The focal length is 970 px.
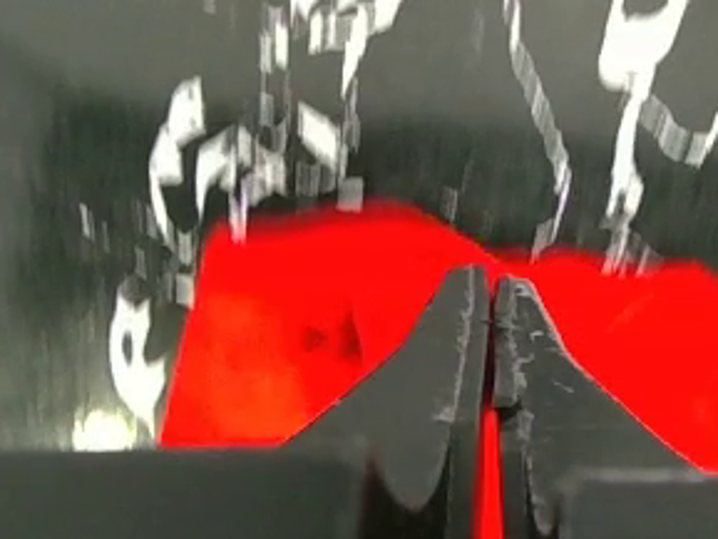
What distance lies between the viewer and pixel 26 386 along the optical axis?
0.245m

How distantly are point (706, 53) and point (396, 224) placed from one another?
0.322 ft

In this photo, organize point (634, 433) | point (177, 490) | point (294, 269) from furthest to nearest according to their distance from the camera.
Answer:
point (294, 269), point (634, 433), point (177, 490)

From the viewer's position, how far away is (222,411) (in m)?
0.240

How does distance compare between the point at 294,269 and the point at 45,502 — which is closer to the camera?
the point at 45,502

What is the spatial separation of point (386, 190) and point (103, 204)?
0.069 meters

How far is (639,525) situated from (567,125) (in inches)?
8.97

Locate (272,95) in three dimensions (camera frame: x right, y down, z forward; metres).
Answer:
(-0.021, -0.044, 0.247)

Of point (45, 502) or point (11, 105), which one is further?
point (11, 105)

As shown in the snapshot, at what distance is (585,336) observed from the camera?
0.803ft

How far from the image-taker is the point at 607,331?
0.807 feet

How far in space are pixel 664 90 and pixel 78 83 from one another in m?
0.151

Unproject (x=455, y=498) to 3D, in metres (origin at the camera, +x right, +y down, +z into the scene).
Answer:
(0.007, 0.017, 0.073)

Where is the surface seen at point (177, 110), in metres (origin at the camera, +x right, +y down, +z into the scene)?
(-0.044, -0.040, 0.246)

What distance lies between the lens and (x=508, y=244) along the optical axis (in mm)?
251

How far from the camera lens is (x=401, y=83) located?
249 millimetres

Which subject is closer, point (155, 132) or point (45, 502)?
point (45, 502)

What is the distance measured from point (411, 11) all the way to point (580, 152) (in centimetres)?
5.8

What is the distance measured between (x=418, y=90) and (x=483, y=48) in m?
0.021

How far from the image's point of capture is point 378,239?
9.57 inches

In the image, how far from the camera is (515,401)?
0.096 meters

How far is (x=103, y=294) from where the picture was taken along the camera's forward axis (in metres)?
0.246

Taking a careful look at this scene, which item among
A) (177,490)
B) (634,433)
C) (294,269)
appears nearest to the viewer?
(177,490)
